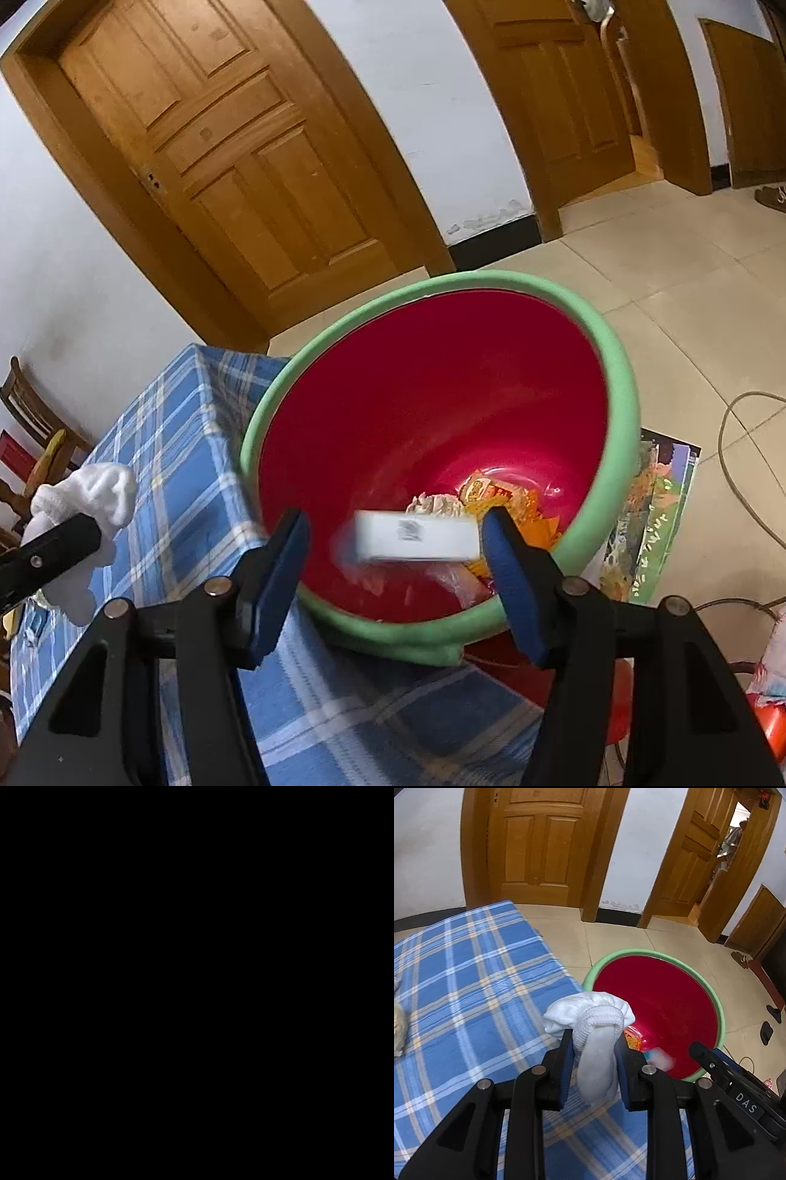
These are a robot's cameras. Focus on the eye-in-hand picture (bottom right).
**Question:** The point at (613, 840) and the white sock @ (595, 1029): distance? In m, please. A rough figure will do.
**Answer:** 1.17 m.

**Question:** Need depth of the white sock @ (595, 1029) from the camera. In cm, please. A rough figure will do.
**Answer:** 11 cm.

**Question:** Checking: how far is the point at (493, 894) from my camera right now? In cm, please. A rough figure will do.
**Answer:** 123 cm.

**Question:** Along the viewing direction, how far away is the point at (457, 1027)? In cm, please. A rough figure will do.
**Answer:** 16 cm.

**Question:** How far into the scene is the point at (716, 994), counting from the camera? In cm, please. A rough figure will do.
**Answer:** 111 cm.

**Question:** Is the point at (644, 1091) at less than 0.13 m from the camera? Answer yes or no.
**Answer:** Yes.

